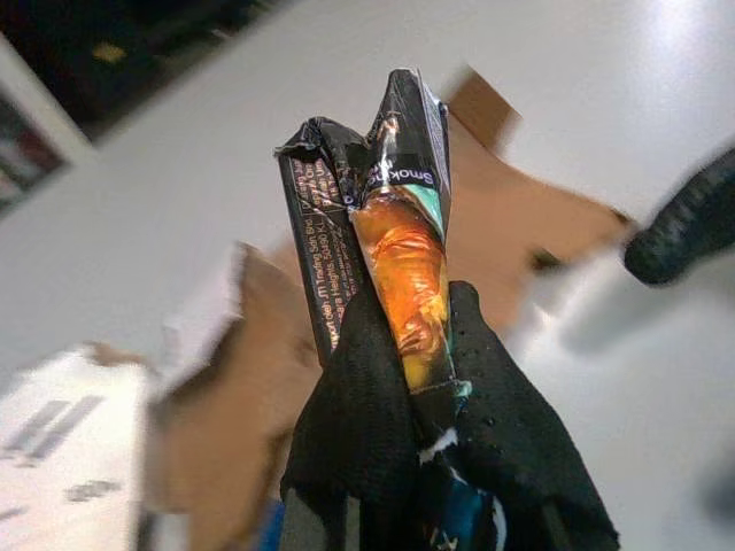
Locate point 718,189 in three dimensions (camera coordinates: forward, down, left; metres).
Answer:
(0.136, -0.024, -0.102)

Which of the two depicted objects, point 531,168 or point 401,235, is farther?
point 531,168

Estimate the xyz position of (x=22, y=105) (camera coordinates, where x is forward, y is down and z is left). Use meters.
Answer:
(0.880, -0.319, 0.666)

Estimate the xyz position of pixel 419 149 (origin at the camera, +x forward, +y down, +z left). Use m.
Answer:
(0.095, -0.025, -0.010)

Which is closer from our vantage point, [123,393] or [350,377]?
[350,377]

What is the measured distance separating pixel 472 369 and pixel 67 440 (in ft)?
0.696

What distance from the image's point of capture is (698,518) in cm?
13.7

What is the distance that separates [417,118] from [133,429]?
0.181 m

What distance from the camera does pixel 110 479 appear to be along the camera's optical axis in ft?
0.613

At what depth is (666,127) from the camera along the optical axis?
0.835 ft

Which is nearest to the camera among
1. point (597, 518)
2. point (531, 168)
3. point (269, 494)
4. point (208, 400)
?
point (597, 518)

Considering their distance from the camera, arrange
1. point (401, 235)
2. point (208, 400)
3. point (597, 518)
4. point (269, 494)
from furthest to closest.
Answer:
1. point (208, 400)
2. point (269, 494)
3. point (401, 235)
4. point (597, 518)

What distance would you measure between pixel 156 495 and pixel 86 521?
25 mm

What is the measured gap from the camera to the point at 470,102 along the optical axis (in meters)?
0.272

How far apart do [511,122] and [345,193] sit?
0.683 feet

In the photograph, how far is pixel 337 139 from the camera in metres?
0.119

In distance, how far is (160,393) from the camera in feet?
0.690

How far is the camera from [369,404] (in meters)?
0.061

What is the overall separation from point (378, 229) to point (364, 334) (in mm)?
20

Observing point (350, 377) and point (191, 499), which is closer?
point (350, 377)

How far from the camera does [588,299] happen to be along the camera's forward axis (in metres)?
0.198

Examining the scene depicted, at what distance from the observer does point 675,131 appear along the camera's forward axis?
25.1 cm
